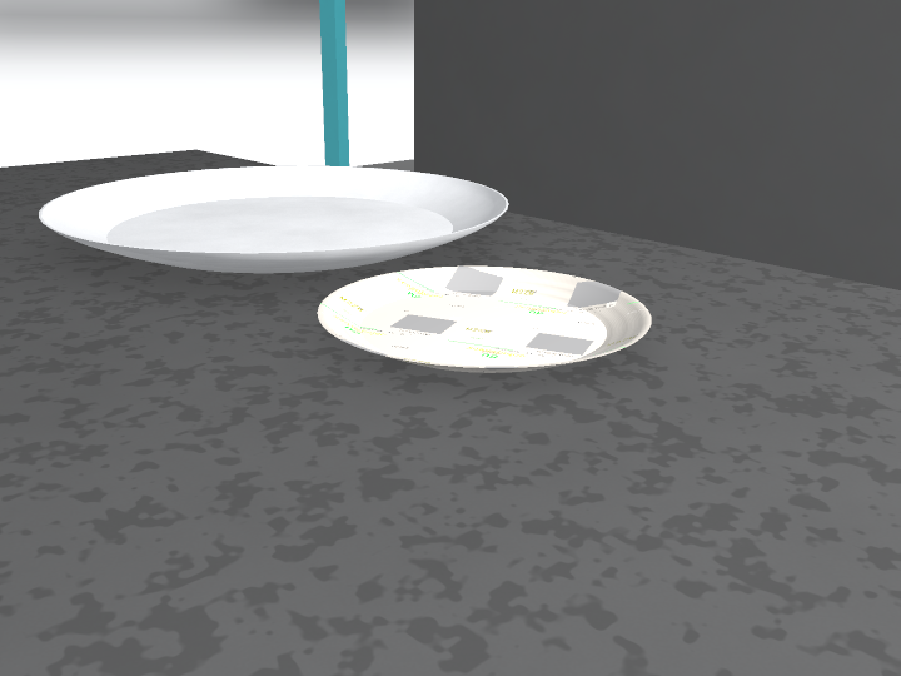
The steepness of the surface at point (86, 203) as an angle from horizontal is 29 degrees.
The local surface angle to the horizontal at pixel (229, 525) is 0 degrees.
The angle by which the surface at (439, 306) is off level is 0 degrees.
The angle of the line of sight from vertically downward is 71 degrees.
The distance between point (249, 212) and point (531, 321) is 27 centimeters.
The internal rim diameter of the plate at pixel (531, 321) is 13 centimeters.
